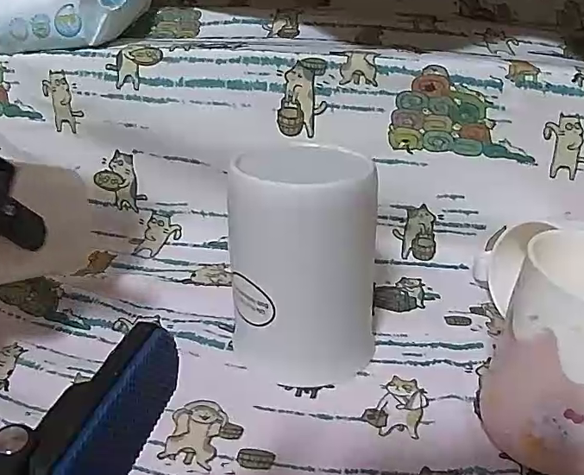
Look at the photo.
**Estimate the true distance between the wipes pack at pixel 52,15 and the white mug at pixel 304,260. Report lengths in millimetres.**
293 mm

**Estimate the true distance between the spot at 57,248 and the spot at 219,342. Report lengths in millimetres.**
111 mm

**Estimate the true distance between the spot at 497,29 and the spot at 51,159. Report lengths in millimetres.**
405 mm

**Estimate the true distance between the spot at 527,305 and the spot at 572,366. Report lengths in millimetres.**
31 mm

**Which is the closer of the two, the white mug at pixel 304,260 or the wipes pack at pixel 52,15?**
the white mug

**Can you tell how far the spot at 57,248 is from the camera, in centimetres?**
30 cm

